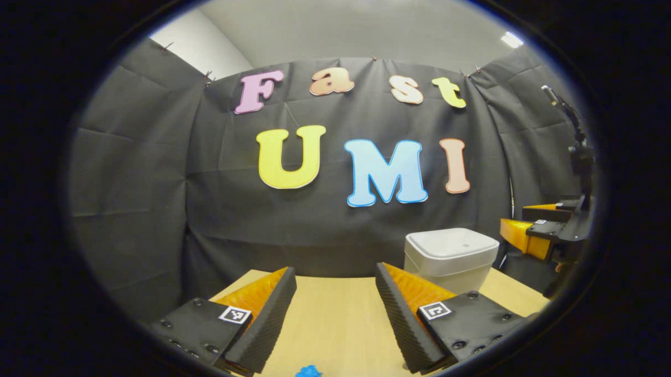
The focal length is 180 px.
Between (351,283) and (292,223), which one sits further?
(292,223)

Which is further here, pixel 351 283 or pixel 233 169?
pixel 233 169

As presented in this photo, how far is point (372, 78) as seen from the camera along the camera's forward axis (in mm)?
877

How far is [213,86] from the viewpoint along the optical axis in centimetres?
91.4

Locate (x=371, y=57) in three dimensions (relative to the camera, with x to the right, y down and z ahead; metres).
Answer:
(0.281, -1.098, 0.951)

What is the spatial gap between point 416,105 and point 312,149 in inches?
26.48

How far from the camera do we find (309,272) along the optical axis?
77.8 cm

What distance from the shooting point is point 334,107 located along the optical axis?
869mm

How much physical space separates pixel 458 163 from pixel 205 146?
1.535m

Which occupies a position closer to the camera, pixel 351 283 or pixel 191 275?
pixel 351 283

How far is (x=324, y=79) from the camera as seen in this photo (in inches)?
34.89

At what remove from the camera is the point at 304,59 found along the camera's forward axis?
90.4 centimetres

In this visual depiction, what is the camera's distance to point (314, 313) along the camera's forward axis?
0.455 m

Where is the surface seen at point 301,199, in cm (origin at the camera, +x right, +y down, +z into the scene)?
(-16.0, 5.9, 82.0)

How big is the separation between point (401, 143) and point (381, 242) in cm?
55.9

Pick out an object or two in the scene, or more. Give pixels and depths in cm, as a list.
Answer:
- wooden table (339, 318): 43.0 cm

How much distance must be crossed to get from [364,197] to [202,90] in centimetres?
152.4

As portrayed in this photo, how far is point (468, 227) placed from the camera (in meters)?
0.802
